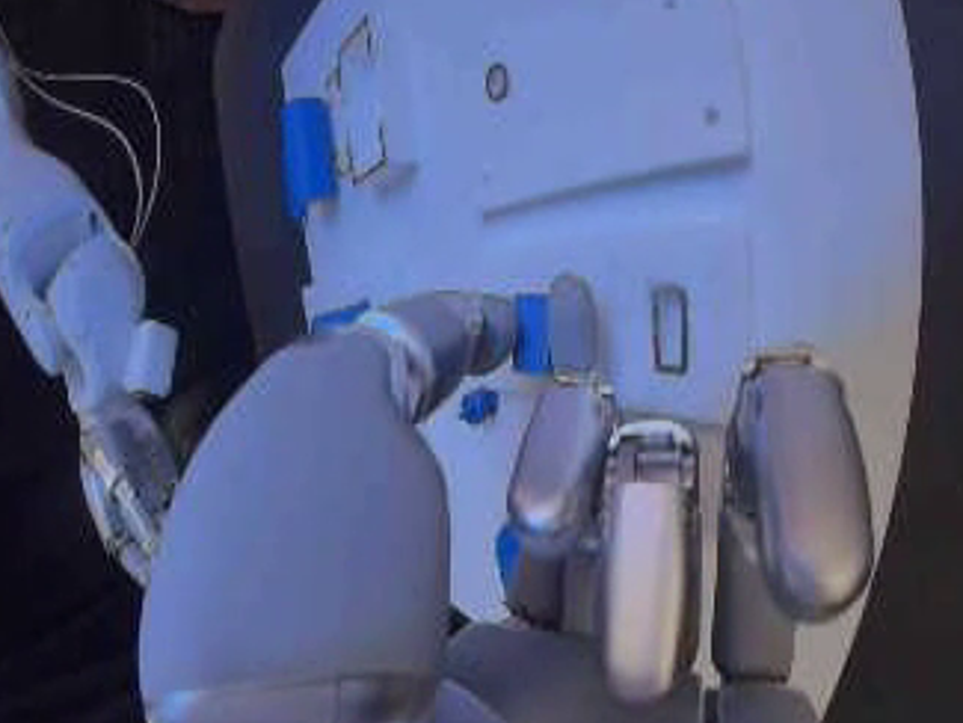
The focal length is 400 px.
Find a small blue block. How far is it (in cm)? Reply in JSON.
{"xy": [306, 149], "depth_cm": 23.7}
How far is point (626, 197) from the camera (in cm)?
12.7
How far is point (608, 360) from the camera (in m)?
0.143
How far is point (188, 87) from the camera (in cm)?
46.6
